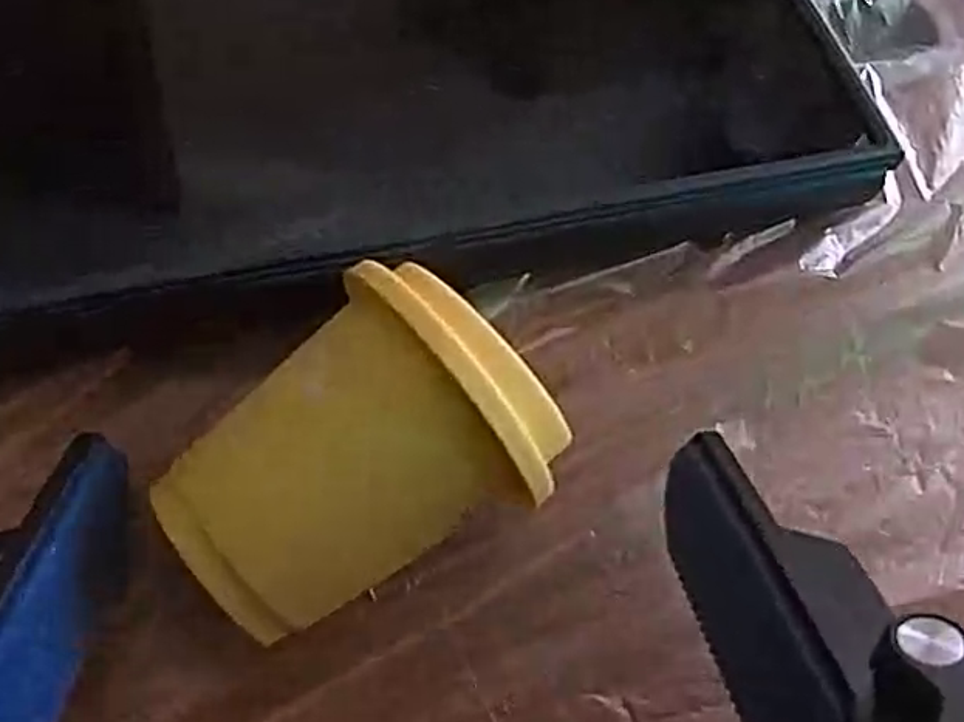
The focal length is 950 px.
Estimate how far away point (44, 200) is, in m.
0.126
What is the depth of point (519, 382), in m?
0.100
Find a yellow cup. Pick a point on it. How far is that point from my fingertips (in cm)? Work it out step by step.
Where the fingertips would meet: at (391, 474), depth ~ 13.1 cm
Yellow cup: at (359, 473), depth ~ 9.8 cm
Ahead = object depth - fingertip depth = 9.8 - 13.1 = -3.3 cm
Right of the fingertips ~ -0.3 cm
Down from the fingertips ~ -0.9 cm
Distance = sqrt(ahead**2 + right**2 + down**2) = sqrt((-3.3)**2 + (-0.3)**2 + (-0.9)**2) = 3.4 cm
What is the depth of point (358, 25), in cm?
14.7
